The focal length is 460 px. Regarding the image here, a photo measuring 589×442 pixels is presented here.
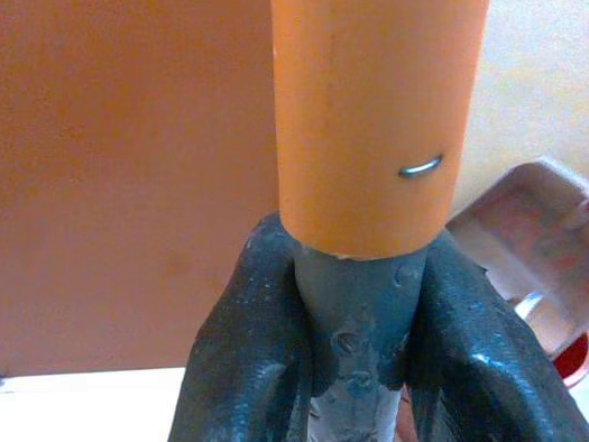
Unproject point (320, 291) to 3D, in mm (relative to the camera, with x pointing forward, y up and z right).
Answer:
(65, -10, 4)

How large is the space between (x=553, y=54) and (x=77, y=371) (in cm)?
104.6

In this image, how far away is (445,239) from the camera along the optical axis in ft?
0.25

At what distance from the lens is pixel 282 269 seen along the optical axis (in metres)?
0.07

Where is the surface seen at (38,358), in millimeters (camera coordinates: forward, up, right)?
(922, -273, -508)

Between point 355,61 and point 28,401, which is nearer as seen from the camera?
point 355,61

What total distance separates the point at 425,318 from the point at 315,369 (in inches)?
0.84

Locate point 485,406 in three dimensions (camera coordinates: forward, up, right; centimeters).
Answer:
(5.7, -2.3, 2.4)

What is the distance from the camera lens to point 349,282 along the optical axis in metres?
0.06

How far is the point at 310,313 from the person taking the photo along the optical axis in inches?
2.75

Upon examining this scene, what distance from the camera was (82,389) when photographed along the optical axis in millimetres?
914

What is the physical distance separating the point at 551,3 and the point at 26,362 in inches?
43.89

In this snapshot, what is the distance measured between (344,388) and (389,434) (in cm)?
2.8

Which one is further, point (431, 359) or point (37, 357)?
point (37, 357)

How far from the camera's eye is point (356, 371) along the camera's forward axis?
0.242 feet

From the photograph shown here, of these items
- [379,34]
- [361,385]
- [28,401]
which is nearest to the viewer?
[379,34]

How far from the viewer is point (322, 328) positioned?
0.229ft

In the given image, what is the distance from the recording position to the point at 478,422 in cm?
5.8

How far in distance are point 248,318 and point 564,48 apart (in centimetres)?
76.9

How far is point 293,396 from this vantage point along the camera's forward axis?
6.4cm

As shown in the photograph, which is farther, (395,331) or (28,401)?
(28,401)

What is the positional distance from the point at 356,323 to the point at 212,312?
22 millimetres

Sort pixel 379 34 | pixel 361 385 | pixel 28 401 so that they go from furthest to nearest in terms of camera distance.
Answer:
pixel 28 401
pixel 361 385
pixel 379 34
